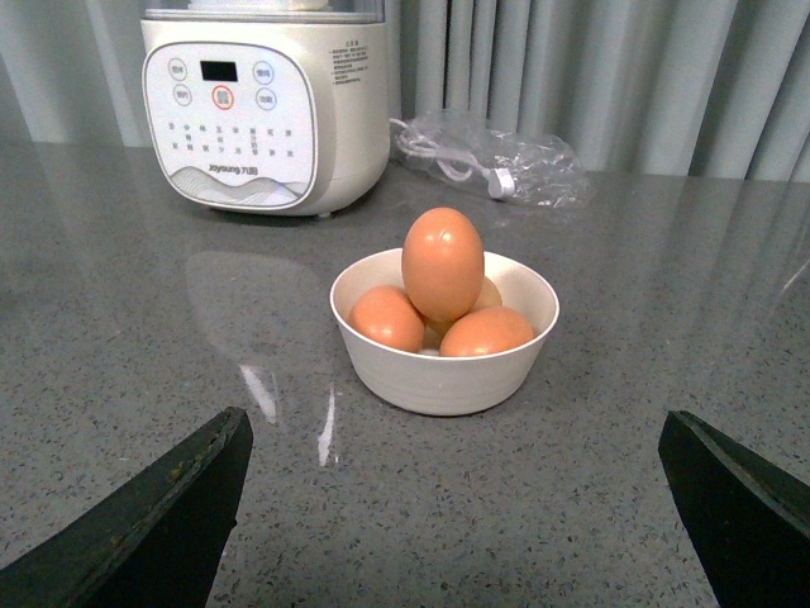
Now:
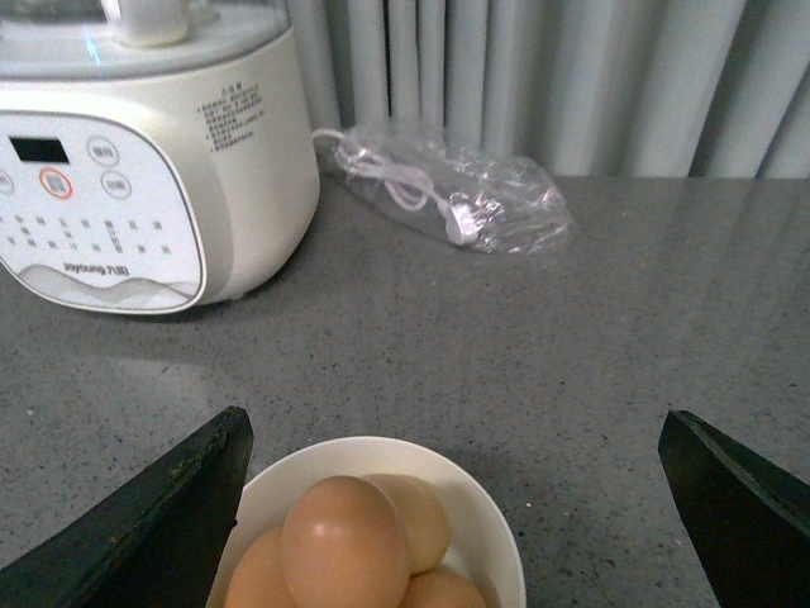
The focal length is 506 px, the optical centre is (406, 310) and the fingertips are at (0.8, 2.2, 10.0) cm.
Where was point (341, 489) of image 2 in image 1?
[444, 216]
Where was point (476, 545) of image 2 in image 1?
[524, 304]
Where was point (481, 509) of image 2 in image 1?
[530, 284]
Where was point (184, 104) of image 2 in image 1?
[321, 45]
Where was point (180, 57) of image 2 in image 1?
[323, 15]
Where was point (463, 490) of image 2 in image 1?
[516, 275]
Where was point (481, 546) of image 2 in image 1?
[527, 303]
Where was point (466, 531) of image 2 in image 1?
[516, 301]
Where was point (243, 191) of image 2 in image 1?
[348, 120]
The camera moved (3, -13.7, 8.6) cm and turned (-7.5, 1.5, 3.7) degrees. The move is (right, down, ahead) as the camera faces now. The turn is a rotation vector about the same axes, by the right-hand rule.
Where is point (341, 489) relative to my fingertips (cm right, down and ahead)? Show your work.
Same point in image 1: (444, 216)
Lens distortion: small
With the camera's turn undone = (444, 216) rotated by (7.5, -1.5, -3.7) degrees = (423, 144)
Shift in y = 144 - 489 = -345 px
Pixels from centre = 144 - 310 = -166 px
Depth = (focal length · move down - pixels from centre · move ahead) / shift = (506 · (-13.7) - (-166) · 8.6) / (-345) = (-6932.2 - (-1427.6)) / (-345) = -5504.6 / (-345) = 16.0 cm
Right of the camera = (x - centre x) · depth / focal length = (341 - 406) · 16.0 / 506 = -2.1 cm
Down from the camera = (y - centre y) · depth / focal length = (489 - 310) · 16.0 / 506 = 5.7 cm
Offset = (right, down, depth) - fingertips = (-2.1, 5.7, 16.0) - (0.8, 2.2, 10.0) = (-2.9, 3.5, 6.0) cm
Would the fingertips close on that exact spot? no
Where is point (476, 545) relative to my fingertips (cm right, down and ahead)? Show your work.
Same point in image 1: (524, 304)
Lens distortion: small
With the camera's turn undone = (524, 304) rotated by (7.5, -1.5, -3.7) degrees = (509, 230)
Shift in y = 230 - 545 = -315 px
Pixels from centre = 230 - 310 = -80 px
Depth = (focal length · move down - pixels from centre · move ahead) / shift = (506 · (-13.7) - (-80) · 8.6) / (-315) = (-6932.2 - (-688)) / (-315) = -6244.2 / (-315) = 19.8 cm
Right of the camera = (x - centre x) · depth / focal length = (476 - 406) · 19.8 / 506 = 2.7 cm
Down from the camera = (y - centre y) · depth / focal length = (545 - 310) · 19.8 / 506 = 9.2 cm
Offset = (right, down, depth) - fingertips = (2.7, 9.2, 19.8) - (0.8, 2.2, 10.0) = (1.9, 7.0, 9.8) cm
Would the fingertips close on that exact spot? no
